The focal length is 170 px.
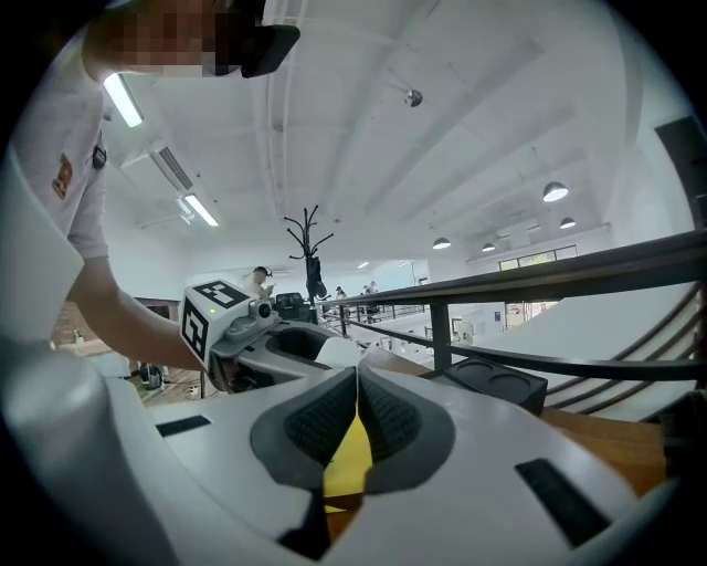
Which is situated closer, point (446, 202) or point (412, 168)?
point (412, 168)

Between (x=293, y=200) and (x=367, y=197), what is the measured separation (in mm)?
2197

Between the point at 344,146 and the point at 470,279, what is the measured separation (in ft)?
12.308

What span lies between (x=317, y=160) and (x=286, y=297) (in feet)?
10.030

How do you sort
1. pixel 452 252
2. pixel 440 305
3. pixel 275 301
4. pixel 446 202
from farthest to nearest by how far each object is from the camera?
1. pixel 452 252
2. pixel 446 202
3. pixel 275 301
4. pixel 440 305

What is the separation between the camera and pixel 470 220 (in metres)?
5.496

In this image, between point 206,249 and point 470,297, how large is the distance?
655.6 cm

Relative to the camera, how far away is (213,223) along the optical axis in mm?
3363

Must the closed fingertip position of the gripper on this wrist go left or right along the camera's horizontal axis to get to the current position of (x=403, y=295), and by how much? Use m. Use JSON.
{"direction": "right", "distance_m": 0.248}

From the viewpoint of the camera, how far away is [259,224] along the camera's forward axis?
4750mm

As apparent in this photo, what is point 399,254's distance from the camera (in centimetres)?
626.8

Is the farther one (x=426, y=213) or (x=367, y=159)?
(x=426, y=213)

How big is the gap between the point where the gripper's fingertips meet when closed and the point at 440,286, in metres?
0.541

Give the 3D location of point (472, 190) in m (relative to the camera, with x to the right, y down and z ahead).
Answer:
(3.710, -2.932, 4.059)

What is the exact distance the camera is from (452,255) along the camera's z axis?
6900 millimetres

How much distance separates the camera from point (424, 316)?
22.110 ft

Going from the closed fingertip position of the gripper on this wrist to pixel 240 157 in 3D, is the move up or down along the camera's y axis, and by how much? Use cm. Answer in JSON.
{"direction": "up", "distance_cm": 255.3}

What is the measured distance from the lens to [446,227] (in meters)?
6.165

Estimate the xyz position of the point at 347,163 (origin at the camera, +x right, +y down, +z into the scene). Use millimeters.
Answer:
(-115, -2809, 3300)

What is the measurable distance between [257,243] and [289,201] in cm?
174.2

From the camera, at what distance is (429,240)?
645.2cm

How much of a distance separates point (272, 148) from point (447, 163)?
397.4 centimetres

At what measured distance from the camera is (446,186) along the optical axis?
13.525 feet

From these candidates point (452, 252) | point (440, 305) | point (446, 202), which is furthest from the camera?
point (452, 252)

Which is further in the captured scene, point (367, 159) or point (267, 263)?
point (267, 263)

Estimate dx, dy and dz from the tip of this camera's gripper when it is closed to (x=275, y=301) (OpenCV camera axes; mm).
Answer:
(-1048, 166, 2045)

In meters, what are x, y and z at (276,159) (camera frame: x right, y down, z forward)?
(-1.516, -2.516, 2.680)
